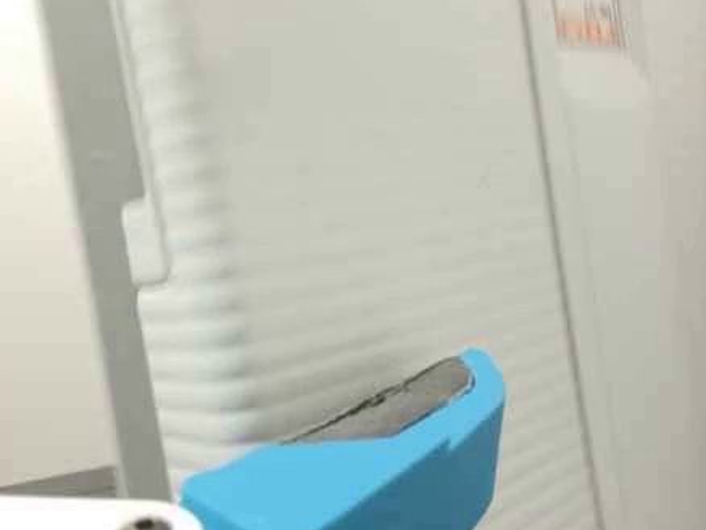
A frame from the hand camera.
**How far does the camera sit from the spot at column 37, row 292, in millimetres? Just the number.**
786

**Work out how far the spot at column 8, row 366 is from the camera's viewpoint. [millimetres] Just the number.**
785

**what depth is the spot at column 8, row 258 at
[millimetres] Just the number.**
778

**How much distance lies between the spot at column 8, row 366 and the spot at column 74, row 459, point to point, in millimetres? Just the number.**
122

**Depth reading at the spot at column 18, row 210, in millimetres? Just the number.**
776

